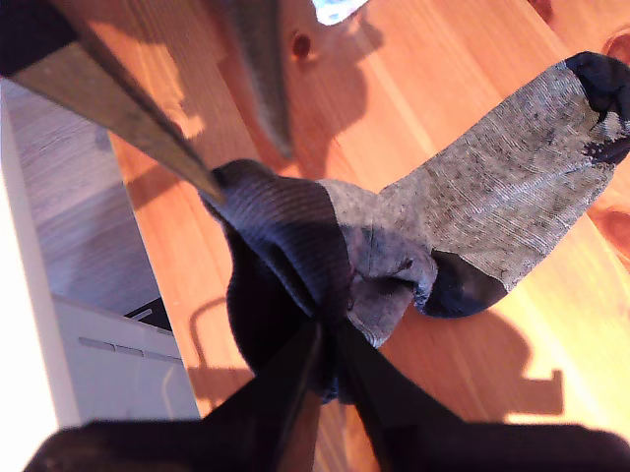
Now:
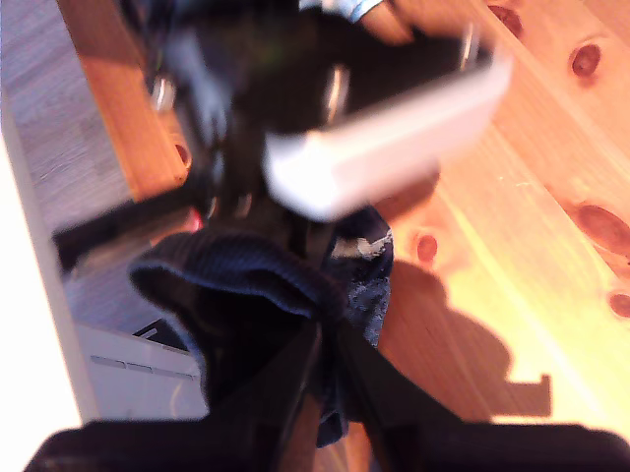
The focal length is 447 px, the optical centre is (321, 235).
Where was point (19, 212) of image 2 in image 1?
[1, 186]
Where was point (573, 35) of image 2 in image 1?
[608, 24]
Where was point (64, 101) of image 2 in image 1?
hidden
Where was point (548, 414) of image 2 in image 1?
hidden
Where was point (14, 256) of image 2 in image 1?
out of view
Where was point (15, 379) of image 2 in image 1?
out of view
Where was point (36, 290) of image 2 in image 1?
[15, 270]
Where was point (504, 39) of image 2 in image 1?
[532, 24]
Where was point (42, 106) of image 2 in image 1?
hidden
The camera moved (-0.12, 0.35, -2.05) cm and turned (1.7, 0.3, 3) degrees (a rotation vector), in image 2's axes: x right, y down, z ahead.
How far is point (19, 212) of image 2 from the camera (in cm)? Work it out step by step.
In image 1: (1, 186)
Lens distortion: small
Corrected for the turn = (1, 186) rotated by (-1.7, -0.3, -3) degrees = (-4, 216)
Shift in x = -4 − 19 = -23 px
Pixels from centre = -4 − 321 = -325 px
Depth = (focal length × move right − pixels from centre × move ahead) / shift = (447 × (-0.12) − (-325) × (-2.05)) / (-23) = (-53.64 − 666.25) / (-23) = -719.89 / (-23) = 31.3 cm
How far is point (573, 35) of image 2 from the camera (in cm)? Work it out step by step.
In image 1: (608, 24)
Lens distortion: small
Corrected for the turn = (608, 24) rotated by (-1.7, -0.3, -3) degrees = (590, 26)
Shift in x = 590 − 573 = 17 px
Pixels from centre = 590 − 321 = 269 px
Depth = (focal length × move right − pixels from centre × move ahead) / shift = (447 × (-0.12) − 269 × (-2.05)) / 17 = (-53.64 − (-551.45)) / 17 = 497.81 / 17 = 29.3 cm
